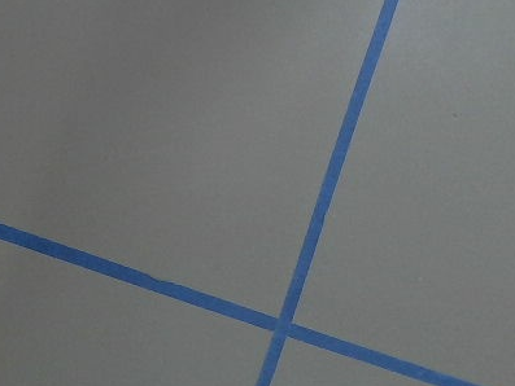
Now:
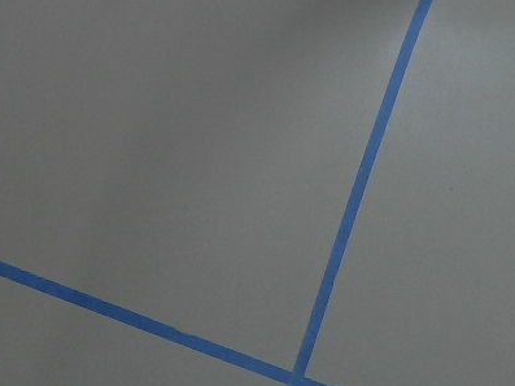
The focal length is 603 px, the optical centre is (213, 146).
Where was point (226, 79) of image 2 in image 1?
out of view
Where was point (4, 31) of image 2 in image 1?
out of view
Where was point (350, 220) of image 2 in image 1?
[342, 152]
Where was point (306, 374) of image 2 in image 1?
[294, 321]
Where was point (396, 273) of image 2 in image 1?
[393, 209]
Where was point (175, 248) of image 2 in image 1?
[147, 186]
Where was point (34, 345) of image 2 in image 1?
out of view
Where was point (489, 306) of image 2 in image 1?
[494, 242]
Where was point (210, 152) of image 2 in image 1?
[184, 78]
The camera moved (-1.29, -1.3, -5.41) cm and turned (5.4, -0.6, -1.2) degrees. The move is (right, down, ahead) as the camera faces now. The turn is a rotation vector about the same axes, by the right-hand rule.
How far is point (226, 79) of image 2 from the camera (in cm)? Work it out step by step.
Match in image 1: out of view, so can't triangulate
Depth ≈ 48.6 cm
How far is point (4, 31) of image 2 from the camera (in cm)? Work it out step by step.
Match in image 1: out of view, so can't triangulate
Depth ≈ 47.0 cm
